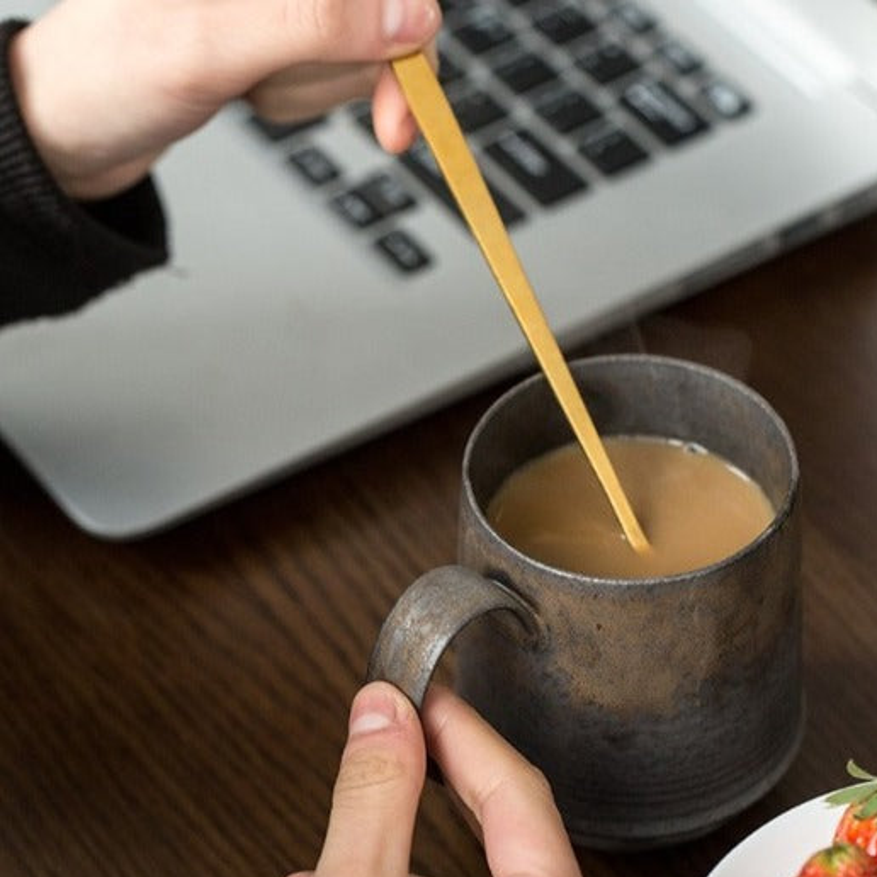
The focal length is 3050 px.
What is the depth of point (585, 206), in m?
1.00
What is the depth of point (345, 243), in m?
0.99
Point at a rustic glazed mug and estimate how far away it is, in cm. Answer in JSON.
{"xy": [624, 648], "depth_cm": 73.7}
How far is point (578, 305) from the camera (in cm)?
96.0
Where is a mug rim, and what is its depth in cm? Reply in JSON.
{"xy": [658, 578], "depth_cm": 72.6}
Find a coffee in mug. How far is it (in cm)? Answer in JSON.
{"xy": [660, 500], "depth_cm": 79.2}
